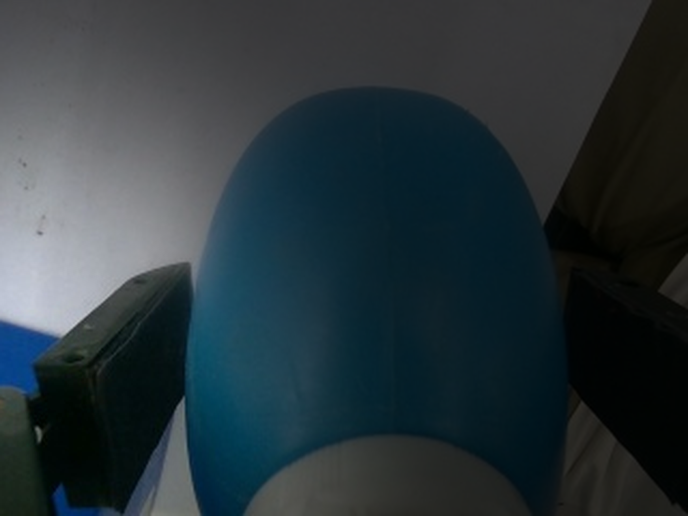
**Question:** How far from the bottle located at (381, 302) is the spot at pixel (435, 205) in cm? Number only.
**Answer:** 2.0

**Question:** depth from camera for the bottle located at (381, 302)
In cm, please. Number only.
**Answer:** 6.9

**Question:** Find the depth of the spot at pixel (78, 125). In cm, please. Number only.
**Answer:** 20.7

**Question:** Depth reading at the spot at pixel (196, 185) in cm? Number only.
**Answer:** 21.6

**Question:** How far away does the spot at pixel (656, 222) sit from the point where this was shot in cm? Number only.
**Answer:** 34.7

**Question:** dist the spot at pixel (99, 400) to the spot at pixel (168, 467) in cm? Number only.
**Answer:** 23.0

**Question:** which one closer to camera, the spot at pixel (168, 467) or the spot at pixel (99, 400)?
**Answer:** spot at pixel (99, 400)

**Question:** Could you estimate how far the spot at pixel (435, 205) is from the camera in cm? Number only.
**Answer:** 7.7

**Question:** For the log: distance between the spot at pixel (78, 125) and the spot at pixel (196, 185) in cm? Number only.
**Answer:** 5.9

